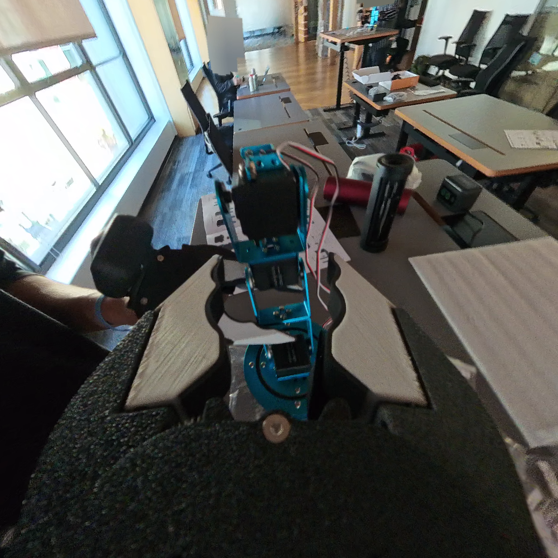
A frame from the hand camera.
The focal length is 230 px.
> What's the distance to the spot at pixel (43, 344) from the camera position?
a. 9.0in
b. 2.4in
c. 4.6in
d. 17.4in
a
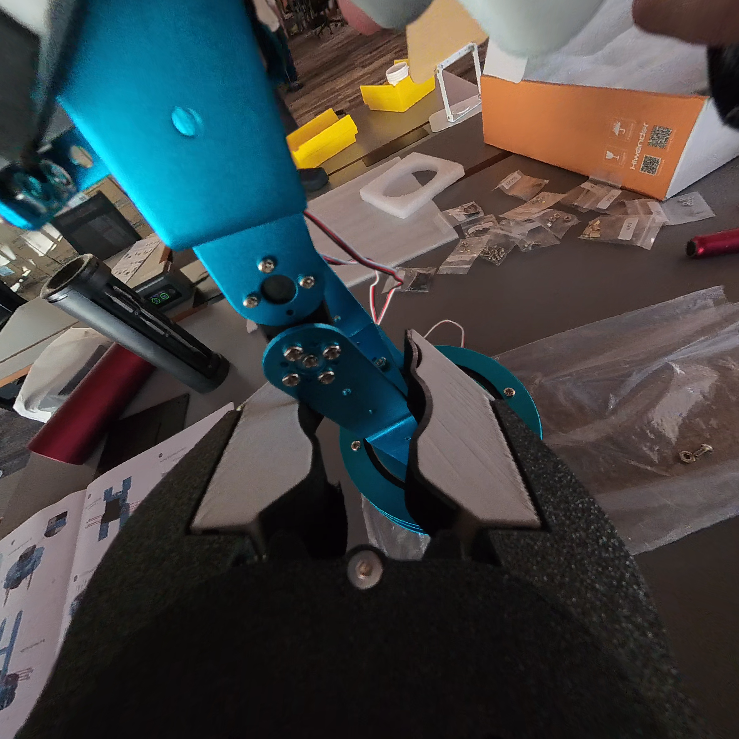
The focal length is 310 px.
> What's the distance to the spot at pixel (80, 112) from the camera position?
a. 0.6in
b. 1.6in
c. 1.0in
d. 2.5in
b
